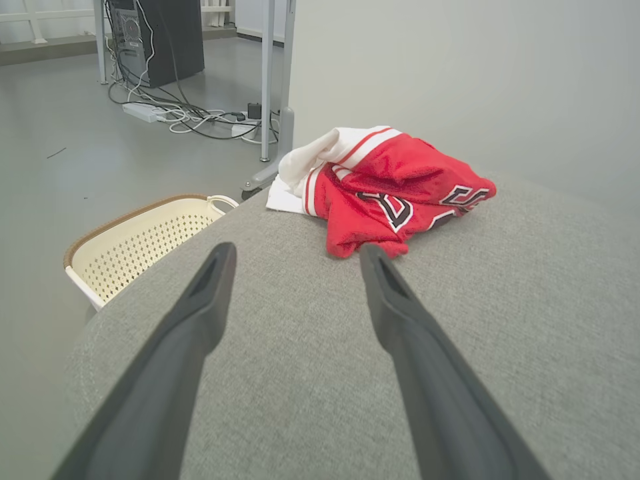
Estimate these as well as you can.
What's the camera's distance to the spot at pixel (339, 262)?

26.3 cm.

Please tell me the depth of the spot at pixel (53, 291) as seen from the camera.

67.9 cm.

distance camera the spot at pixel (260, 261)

26.5 cm.

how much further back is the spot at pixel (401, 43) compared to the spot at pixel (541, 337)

47.2 cm.

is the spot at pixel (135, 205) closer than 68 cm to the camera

No.

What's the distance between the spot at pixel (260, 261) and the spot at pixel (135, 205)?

84.0 cm.

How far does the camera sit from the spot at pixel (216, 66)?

208.4 cm.

